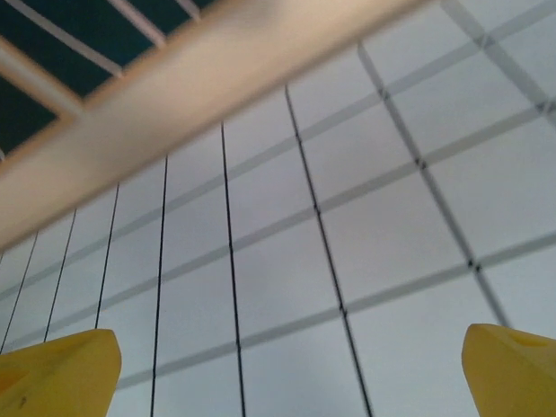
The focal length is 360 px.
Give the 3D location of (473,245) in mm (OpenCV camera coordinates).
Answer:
(141, 27, 252)

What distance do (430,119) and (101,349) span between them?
1.051 feet

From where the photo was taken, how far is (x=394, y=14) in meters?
0.421

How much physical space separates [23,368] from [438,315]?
23.9 cm

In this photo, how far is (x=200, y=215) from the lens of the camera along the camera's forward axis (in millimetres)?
419

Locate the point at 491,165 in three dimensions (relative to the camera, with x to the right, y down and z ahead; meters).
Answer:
(0.166, -0.033, 0.273)

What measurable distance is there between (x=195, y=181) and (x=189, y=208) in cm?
3.9

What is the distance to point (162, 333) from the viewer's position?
1.180 ft

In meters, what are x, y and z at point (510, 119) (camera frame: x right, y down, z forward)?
(0.188, -0.071, 0.284)

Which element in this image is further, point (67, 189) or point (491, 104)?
point (67, 189)

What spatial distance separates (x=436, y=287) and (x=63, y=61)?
18.87 inches

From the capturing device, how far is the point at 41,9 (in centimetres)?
39.0

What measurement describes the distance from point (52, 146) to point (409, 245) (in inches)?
20.26

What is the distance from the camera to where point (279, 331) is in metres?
0.295

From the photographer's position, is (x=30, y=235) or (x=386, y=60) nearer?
(x=386, y=60)

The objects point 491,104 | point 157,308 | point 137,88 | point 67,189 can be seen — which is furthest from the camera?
point 67,189

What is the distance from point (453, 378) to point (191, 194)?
339 mm

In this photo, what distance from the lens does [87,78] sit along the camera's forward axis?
1.487ft

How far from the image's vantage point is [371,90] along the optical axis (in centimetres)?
37.8

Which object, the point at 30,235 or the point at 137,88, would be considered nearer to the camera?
the point at 137,88

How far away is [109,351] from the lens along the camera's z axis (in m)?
0.090

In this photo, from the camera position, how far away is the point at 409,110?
0.339 metres

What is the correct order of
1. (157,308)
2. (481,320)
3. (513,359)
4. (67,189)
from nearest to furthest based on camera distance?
(513,359) → (481,320) → (157,308) → (67,189)
